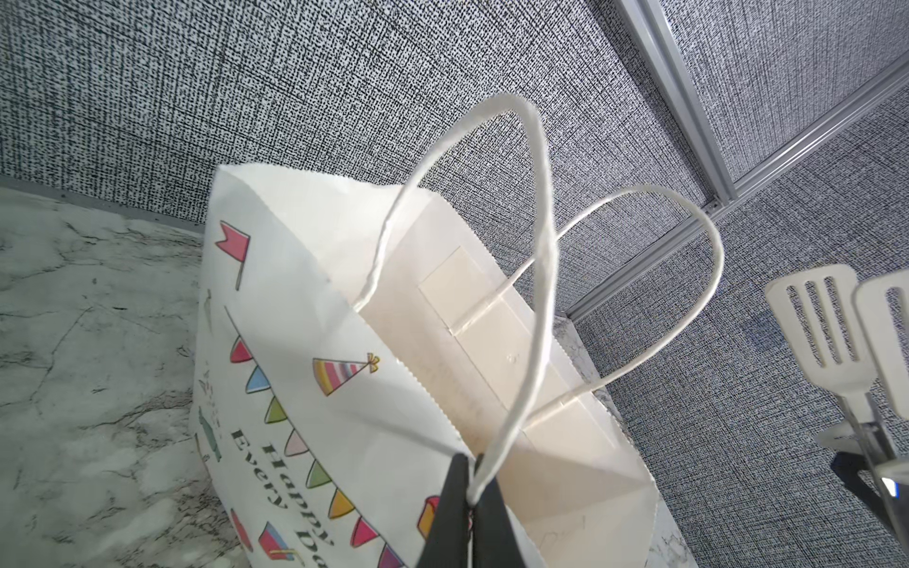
How far should the hand move laterally to line up with the bag at pixel <329, 442> in mm? Digits only. Use signs: + is right.
Answer:
-49
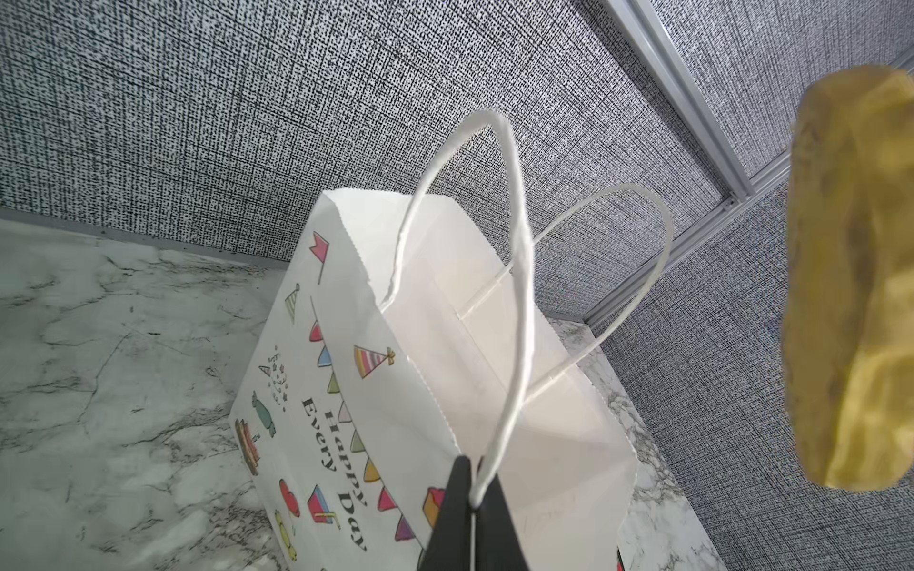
How far should the hand move laterally to line up with the bag at pixel <372, 393> in mm? Digits only. Count right as positive.
Answer:
-37
